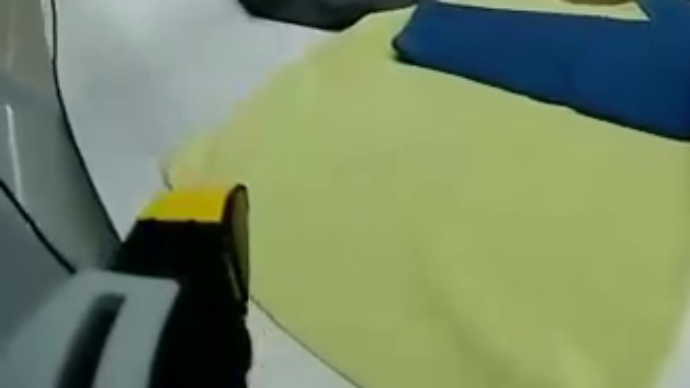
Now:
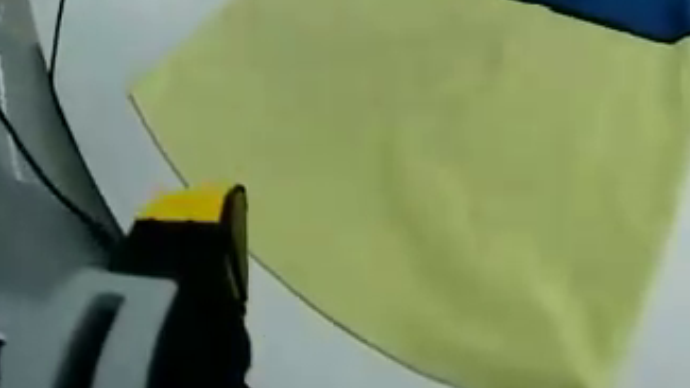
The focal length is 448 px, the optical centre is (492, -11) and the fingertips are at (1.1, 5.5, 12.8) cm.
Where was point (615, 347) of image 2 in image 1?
out of view
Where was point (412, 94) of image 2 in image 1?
[440, 194]
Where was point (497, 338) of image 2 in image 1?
out of view
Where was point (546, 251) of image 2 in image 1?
[567, 336]
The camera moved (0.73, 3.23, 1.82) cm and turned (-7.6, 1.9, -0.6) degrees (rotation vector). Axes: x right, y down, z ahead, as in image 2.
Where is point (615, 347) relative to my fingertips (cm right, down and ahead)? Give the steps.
Match in image 1: out of view, so can't triangulate
Estimated depth ≈ 14.0 cm
Right of the camera ≈ 5.3 cm
Down from the camera ≈ 15.3 cm
Offset = (right, down, depth) − fingertips = (5.3, 15.3, 14.0) − (1.1, 5.5, 12.8) = (4.2, 9.8, 1.2) cm
Would the fingertips close on that exact spot? no
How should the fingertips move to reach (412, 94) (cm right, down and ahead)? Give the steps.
Match in image 1: (440, 194)
Lens distortion: too large to triangulate
Estimated depth ≈ 26.1 cm
Right of the camera ≈ -4.8 cm
Down from the camera ≈ 6.3 cm
Offset = (right, down, depth) − fingertips = (-4.8, 6.3, 26.1) − (1.1, 5.5, 12.8) = (-5.9, 0.8, 13.3) cm
Would the fingertips close on that exact spot? no
